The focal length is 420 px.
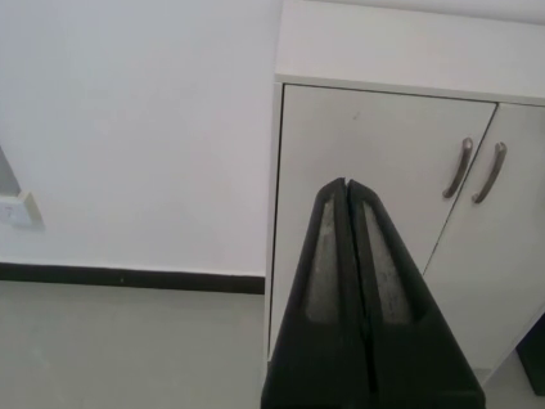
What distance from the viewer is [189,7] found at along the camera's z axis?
1.578 ft

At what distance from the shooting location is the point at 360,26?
40.4cm

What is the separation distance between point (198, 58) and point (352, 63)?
0.249m

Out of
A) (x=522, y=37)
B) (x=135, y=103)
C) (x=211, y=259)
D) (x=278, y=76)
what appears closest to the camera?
(x=278, y=76)

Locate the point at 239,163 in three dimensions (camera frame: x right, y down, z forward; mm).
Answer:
(-46, -58, 614)

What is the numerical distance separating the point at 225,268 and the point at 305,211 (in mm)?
410

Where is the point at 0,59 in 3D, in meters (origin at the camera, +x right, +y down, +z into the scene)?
(-0.324, -0.173, 0.539)

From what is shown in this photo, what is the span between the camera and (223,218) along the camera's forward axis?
68.8 centimetres

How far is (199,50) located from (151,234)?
0.335 m

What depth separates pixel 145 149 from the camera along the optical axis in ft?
2.001

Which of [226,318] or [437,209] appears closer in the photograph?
[437,209]

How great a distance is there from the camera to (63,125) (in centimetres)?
59.2

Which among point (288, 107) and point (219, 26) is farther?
point (219, 26)

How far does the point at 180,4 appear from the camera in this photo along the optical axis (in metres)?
0.480

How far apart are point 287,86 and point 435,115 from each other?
119 millimetres

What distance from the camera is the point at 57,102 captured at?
571mm

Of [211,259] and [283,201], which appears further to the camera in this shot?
[211,259]

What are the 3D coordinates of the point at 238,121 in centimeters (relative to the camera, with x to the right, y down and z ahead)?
(-4.4, -11.0, 56.9)

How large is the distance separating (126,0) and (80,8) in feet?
0.177

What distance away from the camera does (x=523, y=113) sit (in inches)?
12.78

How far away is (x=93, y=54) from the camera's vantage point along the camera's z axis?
20.67 inches

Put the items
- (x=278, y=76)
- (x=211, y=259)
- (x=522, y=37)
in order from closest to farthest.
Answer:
(x=278, y=76) → (x=522, y=37) → (x=211, y=259)

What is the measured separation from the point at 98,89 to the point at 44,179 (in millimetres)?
191
